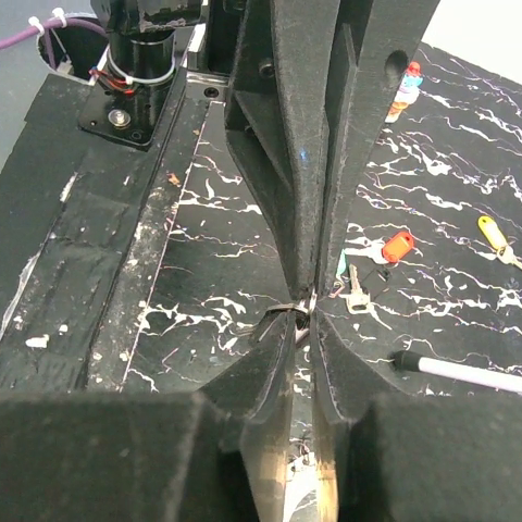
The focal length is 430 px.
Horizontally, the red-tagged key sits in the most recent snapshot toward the right.
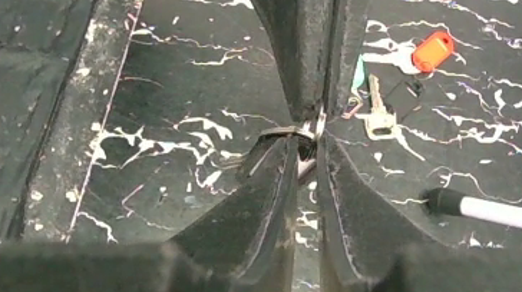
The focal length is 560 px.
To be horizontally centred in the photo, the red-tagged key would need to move left.
